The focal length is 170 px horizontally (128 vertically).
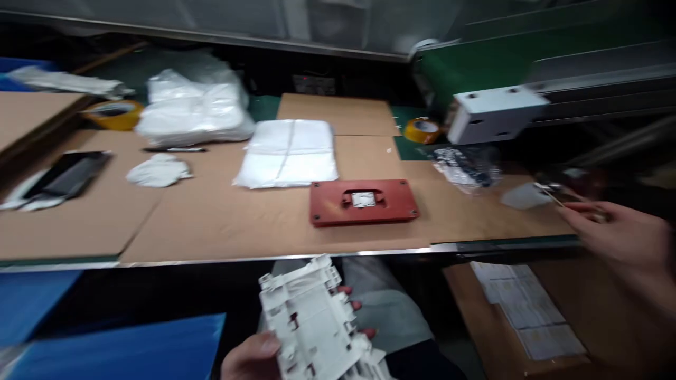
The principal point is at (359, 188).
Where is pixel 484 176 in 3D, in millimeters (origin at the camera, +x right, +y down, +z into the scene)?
(324, -43, 441)

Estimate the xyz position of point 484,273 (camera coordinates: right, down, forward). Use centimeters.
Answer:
(50.0, 45.0, 68.1)

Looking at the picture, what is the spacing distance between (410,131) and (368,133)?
137 mm

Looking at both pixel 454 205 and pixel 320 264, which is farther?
pixel 454 205

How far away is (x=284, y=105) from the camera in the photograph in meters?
0.578

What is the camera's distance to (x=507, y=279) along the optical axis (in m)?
0.672

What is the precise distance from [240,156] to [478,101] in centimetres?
50.6

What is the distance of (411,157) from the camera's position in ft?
1.641

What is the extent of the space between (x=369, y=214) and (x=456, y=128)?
0.254m

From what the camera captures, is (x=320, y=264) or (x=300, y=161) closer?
(x=320, y=264)

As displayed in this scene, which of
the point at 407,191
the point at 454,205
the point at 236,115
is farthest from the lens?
the point at 236,115

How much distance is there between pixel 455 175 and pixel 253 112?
2.136 feet

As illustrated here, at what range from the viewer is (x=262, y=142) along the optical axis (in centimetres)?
44.4

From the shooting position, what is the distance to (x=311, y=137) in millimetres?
490

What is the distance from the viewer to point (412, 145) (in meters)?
0.540

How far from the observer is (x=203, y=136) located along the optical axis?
0.423 metres

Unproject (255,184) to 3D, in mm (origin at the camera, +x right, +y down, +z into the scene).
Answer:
(-230, -14, 375)

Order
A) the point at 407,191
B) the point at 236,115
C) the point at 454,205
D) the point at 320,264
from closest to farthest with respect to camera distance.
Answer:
the point at 320,264
the point at 407,191
the point at 454,205
the point at 236,115

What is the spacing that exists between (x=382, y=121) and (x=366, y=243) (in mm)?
541

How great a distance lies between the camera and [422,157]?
1.658ft

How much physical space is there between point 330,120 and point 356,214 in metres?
0.452

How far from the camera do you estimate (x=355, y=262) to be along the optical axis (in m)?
0.495

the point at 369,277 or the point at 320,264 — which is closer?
the point at 320,264
